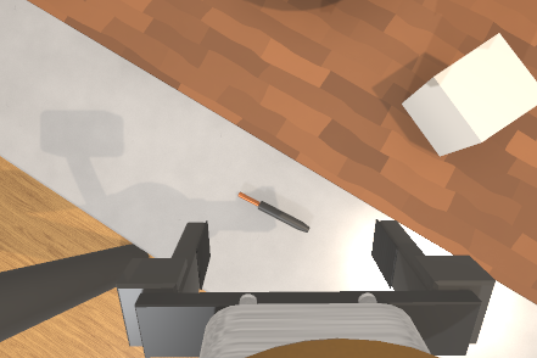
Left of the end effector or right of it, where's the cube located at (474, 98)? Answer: right
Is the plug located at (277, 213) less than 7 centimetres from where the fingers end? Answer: no
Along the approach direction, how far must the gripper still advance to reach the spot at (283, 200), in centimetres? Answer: 10.2 centimetres
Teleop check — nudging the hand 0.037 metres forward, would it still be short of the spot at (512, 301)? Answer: yes
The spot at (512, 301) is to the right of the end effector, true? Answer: yes
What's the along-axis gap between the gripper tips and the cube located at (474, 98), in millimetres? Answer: 78 millimetres
